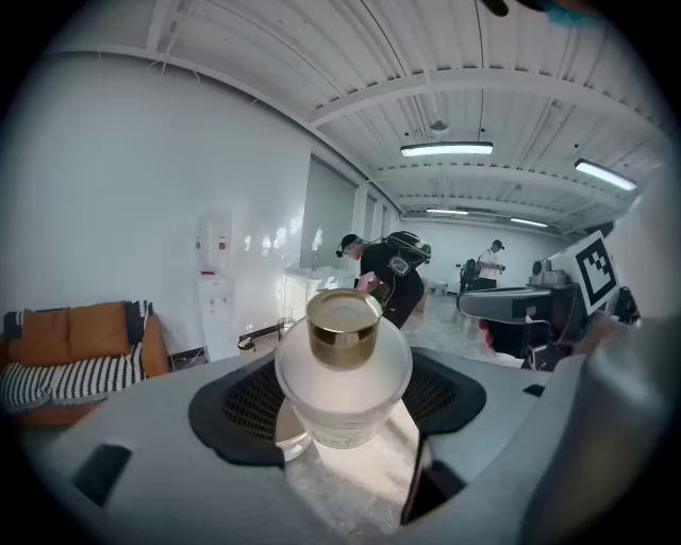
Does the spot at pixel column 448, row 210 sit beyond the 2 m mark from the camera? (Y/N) Y
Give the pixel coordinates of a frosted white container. column 343, row 374
